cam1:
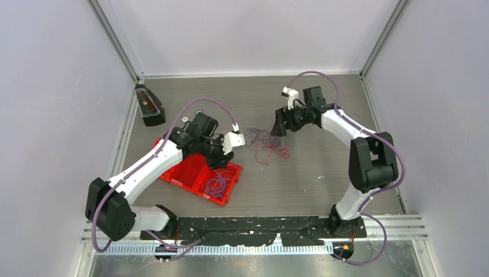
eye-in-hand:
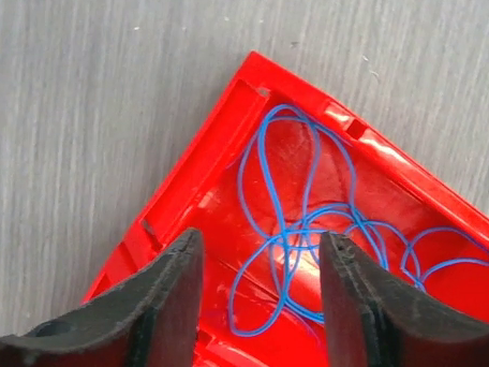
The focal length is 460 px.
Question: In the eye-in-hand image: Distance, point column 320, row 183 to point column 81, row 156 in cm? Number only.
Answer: 13.8

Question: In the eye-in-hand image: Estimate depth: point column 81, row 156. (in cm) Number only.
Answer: 27.3

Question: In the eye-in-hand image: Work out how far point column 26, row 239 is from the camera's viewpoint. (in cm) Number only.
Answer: 28.4

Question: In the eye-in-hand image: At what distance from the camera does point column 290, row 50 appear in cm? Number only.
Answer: 25.5

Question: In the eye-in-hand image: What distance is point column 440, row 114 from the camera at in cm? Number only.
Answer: 25.8

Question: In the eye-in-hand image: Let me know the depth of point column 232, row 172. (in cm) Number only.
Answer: 26.4

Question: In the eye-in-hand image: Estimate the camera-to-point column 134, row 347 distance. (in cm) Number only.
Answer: 7.0

